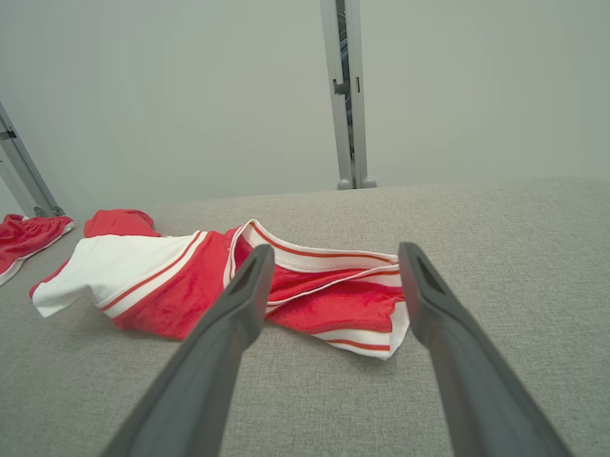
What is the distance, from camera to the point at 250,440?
211 millimetres

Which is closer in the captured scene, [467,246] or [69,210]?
[467,246]

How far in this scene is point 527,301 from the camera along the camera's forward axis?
25.6cm

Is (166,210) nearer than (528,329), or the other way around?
(528,329)

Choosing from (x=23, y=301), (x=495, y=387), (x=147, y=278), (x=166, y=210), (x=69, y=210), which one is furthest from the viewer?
(x=69, y=210)

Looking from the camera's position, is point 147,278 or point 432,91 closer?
point 147,278

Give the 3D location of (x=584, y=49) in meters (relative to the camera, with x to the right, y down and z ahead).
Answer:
(0.609, -0.393, 0.626)

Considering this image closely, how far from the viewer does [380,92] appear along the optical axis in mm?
759

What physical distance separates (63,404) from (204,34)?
0.799 metres

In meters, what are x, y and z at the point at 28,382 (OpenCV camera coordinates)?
(-0.243, 0.135, 0.281)

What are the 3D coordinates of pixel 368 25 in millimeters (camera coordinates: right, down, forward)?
(143, -457, 694)

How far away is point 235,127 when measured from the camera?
0.871 m

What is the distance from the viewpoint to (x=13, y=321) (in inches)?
13.73

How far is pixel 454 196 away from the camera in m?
0.441

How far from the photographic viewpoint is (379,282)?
0.255 metres

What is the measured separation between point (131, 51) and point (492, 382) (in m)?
1.016

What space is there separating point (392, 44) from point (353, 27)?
96mm

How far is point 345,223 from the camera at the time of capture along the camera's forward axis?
408 mm

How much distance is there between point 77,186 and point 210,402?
1.234 meters

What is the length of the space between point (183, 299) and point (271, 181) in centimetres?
67.3

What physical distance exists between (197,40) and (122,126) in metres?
0.340

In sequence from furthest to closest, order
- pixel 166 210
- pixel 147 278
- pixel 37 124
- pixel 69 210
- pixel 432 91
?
pixel 69 210, pixel 37 124, pixel 432 91, pixel 166 210, pixel 147 278

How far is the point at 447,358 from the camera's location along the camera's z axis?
70 mm
